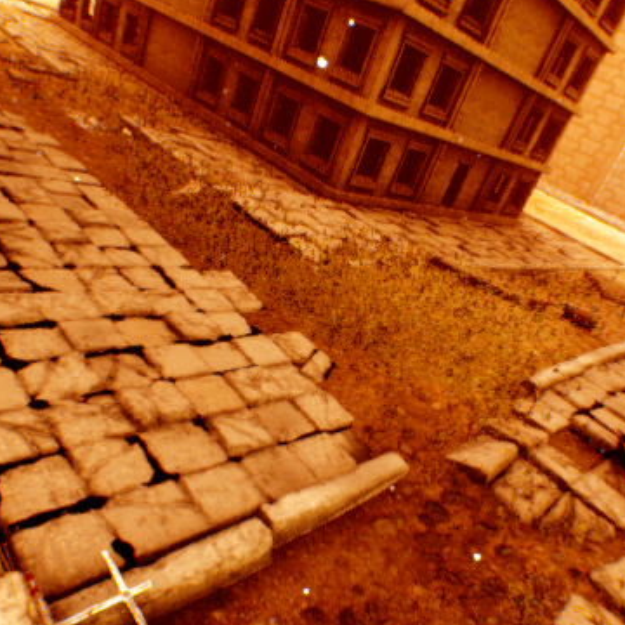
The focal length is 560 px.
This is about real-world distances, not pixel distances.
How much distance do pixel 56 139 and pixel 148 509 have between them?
13.0 metres

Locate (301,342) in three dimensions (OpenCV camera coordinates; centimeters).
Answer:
(-18, 58, 1027)

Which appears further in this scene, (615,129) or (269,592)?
(615,129)

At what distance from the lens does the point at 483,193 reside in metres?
26.6

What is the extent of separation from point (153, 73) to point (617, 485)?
89.3ft

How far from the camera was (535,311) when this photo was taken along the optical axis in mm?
13881

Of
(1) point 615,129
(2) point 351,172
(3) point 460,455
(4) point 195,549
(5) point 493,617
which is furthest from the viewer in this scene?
(1) point 615,129

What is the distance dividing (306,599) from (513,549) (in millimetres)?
2795

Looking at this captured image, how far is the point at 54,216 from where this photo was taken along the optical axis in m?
11.4

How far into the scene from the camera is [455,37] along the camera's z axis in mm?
19312

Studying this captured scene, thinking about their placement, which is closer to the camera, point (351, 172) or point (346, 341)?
point (346, 341)

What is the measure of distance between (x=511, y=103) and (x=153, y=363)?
22.0 m

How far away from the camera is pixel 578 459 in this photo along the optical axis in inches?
343

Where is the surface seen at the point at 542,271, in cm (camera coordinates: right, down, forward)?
(947, -164, 2236)

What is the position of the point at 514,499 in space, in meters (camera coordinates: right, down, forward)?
(2.86, 2.63, 7.56)

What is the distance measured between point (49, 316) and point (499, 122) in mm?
21974

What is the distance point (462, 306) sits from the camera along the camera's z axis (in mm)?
12161

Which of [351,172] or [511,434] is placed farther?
[351,172]

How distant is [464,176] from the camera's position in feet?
82.7

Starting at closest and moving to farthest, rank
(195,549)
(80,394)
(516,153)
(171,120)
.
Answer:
(195,549), (80,394), (171,120), (516,153)

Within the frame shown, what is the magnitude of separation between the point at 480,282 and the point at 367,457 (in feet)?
26.8

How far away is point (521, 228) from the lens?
3090 cm

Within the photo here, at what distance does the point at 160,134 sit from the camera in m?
19.8
